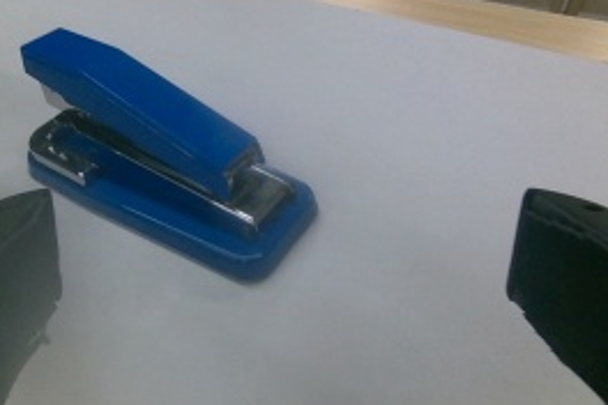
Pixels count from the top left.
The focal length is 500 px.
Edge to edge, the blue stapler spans 2.3 inches.
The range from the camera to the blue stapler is 8.0 inches.
